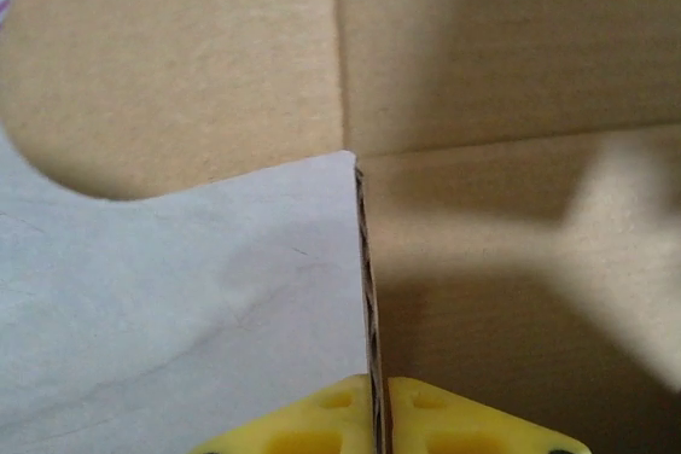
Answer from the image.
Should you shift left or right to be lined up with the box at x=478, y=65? right
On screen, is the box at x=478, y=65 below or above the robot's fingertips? above
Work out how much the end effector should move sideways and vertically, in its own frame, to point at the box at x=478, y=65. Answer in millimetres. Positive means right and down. [14, -62]
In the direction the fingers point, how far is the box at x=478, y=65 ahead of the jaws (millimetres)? 7
